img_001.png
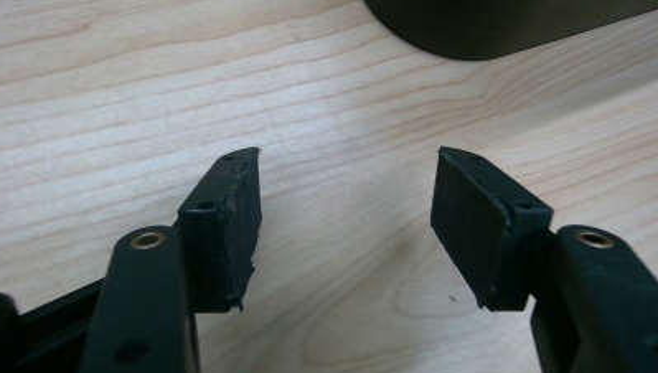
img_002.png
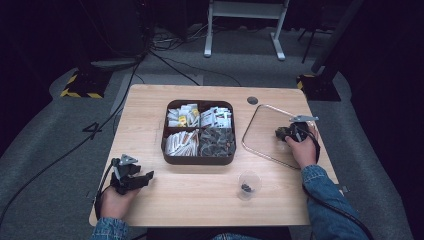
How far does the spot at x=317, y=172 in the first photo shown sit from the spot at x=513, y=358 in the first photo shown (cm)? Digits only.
8.1
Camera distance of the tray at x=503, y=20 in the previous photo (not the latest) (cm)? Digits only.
12.5
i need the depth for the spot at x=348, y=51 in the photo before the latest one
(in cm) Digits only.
13.8
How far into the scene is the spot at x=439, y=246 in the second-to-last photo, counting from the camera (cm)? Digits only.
11.4
